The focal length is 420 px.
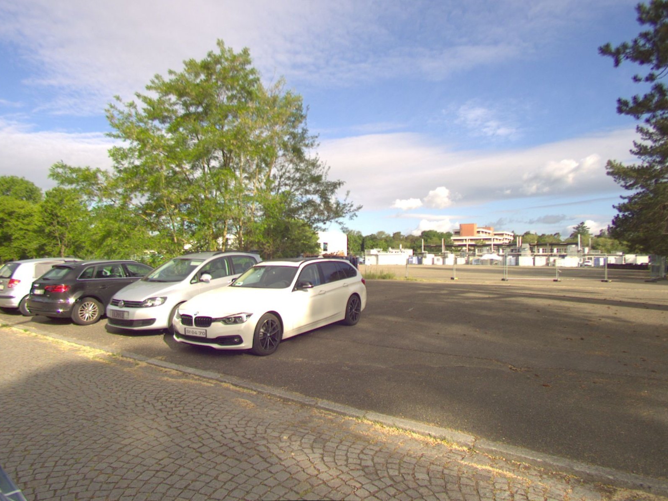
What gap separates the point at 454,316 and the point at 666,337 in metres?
3.83

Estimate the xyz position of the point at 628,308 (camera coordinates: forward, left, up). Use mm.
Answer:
(11128, -7499, -1435)

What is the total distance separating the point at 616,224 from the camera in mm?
39499

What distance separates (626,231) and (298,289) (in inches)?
1801

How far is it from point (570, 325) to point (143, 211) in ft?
48.7

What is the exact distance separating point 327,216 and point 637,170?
33.7 metres

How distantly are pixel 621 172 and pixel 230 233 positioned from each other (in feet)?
125

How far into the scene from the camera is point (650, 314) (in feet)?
32.9

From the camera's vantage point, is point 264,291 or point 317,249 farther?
point 317,249

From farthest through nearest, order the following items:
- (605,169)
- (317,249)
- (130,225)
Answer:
(605,169) → (317,249) → (130,225)

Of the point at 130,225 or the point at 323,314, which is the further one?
the point at 130,225

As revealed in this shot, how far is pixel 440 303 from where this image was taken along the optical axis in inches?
480

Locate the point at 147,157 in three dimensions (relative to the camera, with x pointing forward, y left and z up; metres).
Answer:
(14.74, 6.78, 3.30)

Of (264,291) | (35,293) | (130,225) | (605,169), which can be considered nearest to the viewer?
(264,291)

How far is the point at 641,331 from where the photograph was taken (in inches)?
320

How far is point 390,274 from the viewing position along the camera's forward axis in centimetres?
3102

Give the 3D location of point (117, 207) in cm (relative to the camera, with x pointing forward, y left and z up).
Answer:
(1563, 838, 161)

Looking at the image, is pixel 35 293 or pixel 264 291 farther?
pixel 35 293

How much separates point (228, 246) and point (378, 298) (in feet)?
33.8

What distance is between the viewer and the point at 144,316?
7564mm

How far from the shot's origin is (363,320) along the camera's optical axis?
956 centimetres

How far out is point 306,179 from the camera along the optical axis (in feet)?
70.9

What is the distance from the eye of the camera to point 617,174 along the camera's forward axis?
40.8 metres
